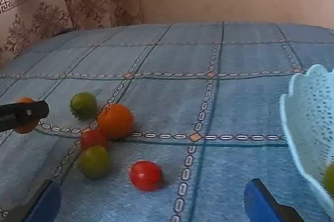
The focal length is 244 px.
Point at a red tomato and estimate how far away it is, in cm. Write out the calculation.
Pixel: (146, 175)
Endpoints: (129, 179), (162, 172)
Size in the image = √((162 − 129)² + (179 − 172)²) = 34 px
Physical size ≈ 2.8 cm
Distance from the camera = focal length × physical size / size in the image = 244 × 2.8 / 34 = 20.1 cm
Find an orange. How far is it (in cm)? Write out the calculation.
Pixel: (115, 121)
Endpoints: (103, 108), (129, 135)
Size in the image = √((129 − 103)² + (135 − 108)²) = 37 px
Physical size ≈ 3.9 cm
Distance from the camera = focal length × physical size / size in the image = 244 × 3.9 / 37 = 25.7 cm
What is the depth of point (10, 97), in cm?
38.6
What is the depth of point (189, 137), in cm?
24.7
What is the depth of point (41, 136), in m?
0.288
